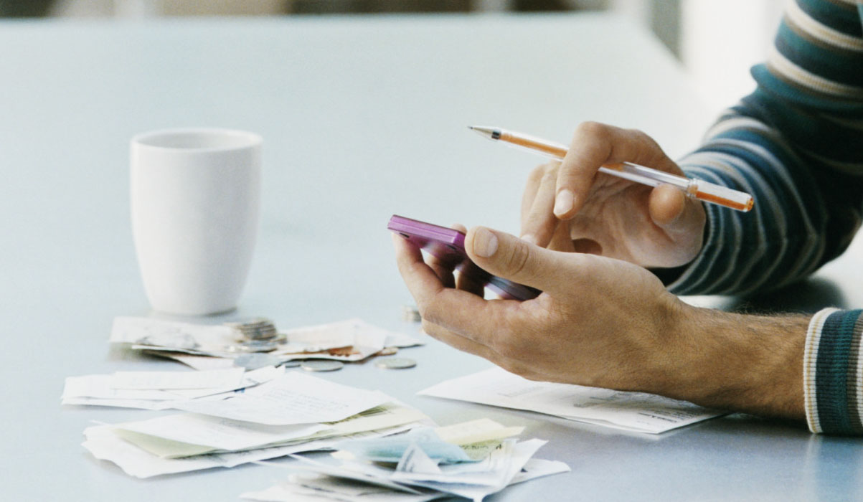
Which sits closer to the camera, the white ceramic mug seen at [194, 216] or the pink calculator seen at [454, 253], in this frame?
the pink calculator
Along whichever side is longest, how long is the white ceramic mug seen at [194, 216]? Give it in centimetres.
11 centimetres
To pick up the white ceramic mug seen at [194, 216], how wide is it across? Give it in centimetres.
7 centimetres
